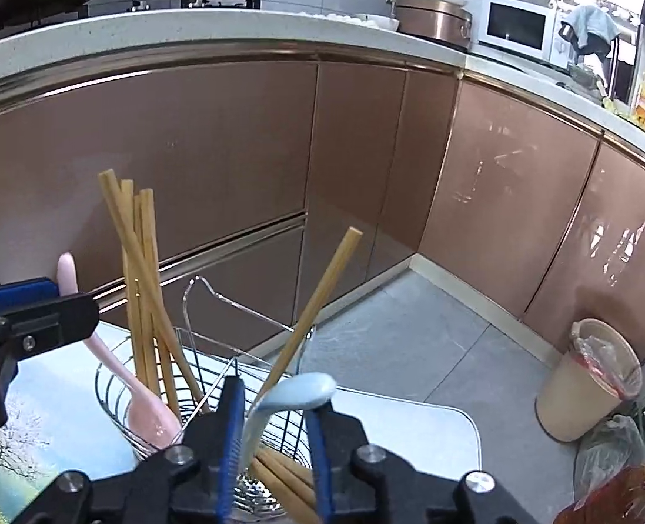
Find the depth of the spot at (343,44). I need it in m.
It's 0.558 m away.
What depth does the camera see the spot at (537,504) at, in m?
0.631 m from the camera.
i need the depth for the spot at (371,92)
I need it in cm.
That's 67.7 cm.
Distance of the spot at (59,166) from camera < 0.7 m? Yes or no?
Yes
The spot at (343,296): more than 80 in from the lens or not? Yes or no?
No
